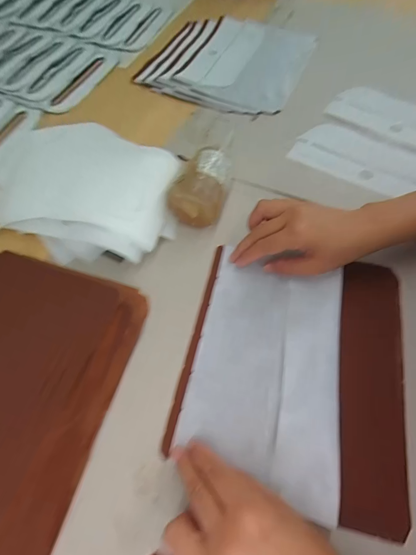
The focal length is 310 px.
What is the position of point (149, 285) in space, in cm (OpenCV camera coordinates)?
(-6.8, 0.9, 35.9)

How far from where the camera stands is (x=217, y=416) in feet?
0.95

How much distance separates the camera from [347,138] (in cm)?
44.4

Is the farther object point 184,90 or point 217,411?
point 184,90

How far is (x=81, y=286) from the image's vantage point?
32.8 cm

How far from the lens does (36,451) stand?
0.855 ft

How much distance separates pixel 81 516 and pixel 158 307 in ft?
0.64

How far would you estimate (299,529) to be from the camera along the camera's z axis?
0.685 feet

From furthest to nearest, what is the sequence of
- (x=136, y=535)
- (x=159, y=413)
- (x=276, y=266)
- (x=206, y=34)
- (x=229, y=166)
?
(x=206, y=34), (x=229, y=166), (x=276, y=266), (x=159, y=413), (x=136, y=535)

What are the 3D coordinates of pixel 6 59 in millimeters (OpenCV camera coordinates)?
(-392, -422, 600)

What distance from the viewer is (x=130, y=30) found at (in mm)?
671

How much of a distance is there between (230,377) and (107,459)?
0.436 feet

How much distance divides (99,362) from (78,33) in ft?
2.22

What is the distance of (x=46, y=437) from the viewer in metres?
0.27

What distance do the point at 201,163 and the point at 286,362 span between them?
0.793ft

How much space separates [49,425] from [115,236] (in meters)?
0.19

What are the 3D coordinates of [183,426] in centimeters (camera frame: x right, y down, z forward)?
(-2.3, 14.0, 29.0)

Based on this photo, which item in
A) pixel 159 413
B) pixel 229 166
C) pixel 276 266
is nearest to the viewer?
pixel 159 413

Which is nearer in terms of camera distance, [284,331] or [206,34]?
[284,331]

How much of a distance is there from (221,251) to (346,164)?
22.4 cm

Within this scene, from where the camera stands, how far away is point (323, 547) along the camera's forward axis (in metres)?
0.21

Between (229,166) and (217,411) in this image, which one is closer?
(217,411)

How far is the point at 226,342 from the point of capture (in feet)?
1.06
